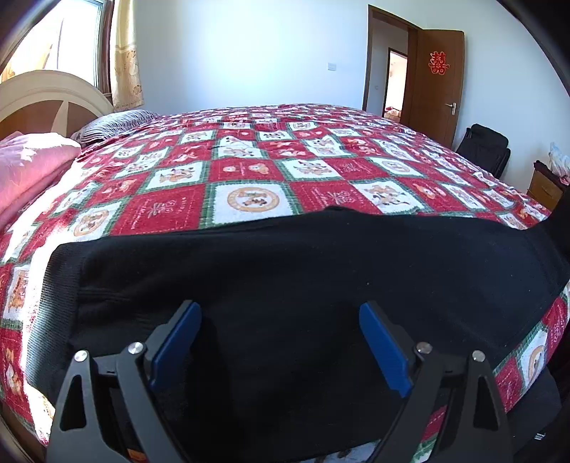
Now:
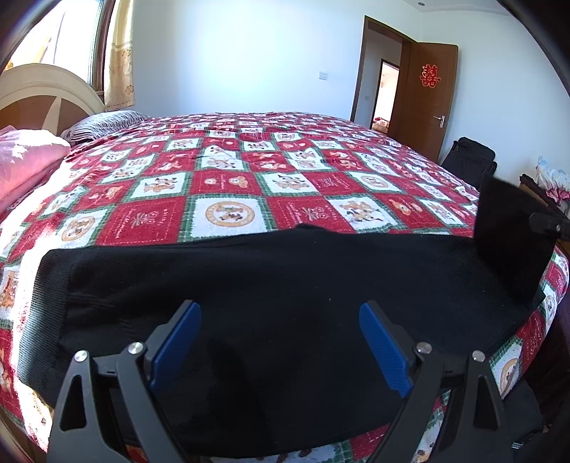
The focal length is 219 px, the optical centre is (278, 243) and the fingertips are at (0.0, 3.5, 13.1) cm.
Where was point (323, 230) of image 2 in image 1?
[353, 212]
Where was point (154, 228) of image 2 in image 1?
[172, 217]
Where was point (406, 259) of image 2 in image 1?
[438, 241]
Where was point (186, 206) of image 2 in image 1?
[205, 193]
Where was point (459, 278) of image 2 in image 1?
[489, 261]
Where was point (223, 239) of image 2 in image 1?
[247, 224]
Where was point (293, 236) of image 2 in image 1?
[319, 219]
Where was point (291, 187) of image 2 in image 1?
[313, 173]
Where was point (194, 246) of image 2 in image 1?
[216, 232]
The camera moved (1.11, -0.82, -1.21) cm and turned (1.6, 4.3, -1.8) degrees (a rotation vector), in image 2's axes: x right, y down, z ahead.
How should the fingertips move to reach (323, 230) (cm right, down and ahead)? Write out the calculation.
Same point in image 1: (353, 212)
Lens distortion: too large to triangulate
Estimated depth ≈ 18.9 cm
Right of the camera = (x - centre x) × depth / focal length = (323 - 278) × 18.9 / 219 = 3.9 cm
Down from the camera = (y - centre y) × depth / focal length = (230 - 243) × 18.9 / 219 = -1.1 cm
From the fingertips = (right, down, depth) - fingertips = (3.9, -1.1, 18.9) - (0.0, 3.5, 13.1) = (3.9, -4.6, 5.8) cm
Between the fingers? no
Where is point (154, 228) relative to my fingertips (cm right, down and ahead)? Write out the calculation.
Same point in image 1: (172, 217)
Lens distortion: too large to triangulate
Estimated depth ≈ 19.1 cm
Right of the camera ≈ -12.2 cm
Down from the camera ≈ -1.4 cm
From the fingertips = (right, down, depth) - fingertips = (-12.2, -1.4, 19.1) - (0.0, 3.5, 13.1) = (-12.2, -4.9, 6.0) cm
Between the fingers? no
